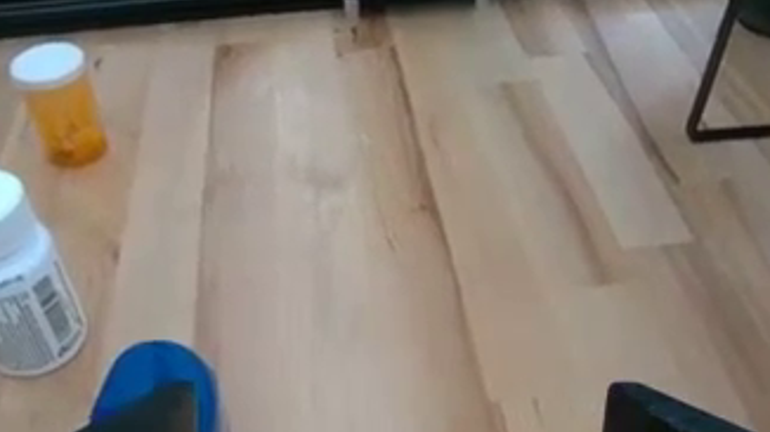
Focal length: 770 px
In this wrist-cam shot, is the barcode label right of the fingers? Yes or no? no
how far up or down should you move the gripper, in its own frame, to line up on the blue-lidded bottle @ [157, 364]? down: 6.3 centimetres
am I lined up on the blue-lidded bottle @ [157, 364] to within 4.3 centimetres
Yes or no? no
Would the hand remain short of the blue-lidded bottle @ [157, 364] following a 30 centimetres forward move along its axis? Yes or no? no
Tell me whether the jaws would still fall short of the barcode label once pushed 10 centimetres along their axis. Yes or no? yes
